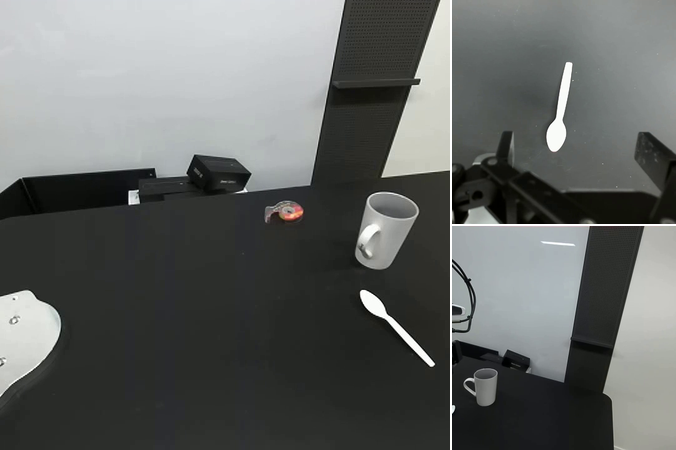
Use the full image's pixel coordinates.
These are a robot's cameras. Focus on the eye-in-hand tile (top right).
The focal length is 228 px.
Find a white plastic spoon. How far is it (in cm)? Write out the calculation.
Location: (561, 107)
Edges: (554, 152), (562, 75)
Size in the image = √((562 - 554)² + (152 - 75)²) = 77 px
Real size ≈ 13.3 cm
Distance = focal length · real size / size in the image = 228 · 13.3 / 77 = 39.4 cm
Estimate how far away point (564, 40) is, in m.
0.34
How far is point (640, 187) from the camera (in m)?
0.42
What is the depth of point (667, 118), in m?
0.38
